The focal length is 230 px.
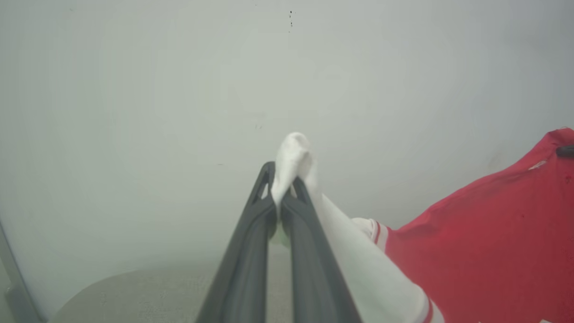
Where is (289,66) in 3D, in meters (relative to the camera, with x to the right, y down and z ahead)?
(0.005, -0.239, 0.569)

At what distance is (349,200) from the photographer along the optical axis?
0.671 meters

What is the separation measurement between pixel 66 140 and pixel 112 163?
0.128 metres

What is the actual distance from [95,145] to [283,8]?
23.10 inches

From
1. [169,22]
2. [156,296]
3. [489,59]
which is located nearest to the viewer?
[156,296]

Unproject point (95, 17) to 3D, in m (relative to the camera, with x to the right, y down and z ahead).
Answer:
(-0.451, -0.338, 0.500)

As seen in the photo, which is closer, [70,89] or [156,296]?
[156,296]

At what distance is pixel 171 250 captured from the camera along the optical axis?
662 mm

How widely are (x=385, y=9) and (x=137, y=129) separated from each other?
2.283ft

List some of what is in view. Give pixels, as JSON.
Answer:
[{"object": "white sleeve panel", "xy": [293, 153]}]

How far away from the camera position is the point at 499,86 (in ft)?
2.062

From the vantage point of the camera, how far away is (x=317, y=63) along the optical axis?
1.879 feet

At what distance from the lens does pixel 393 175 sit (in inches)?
26.22

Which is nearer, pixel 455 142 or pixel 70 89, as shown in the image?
pixel 70 89

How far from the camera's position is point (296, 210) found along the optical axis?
0.077 m

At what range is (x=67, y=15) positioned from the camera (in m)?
0.493

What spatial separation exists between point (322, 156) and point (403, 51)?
1.143 feet

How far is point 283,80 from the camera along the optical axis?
576 mm
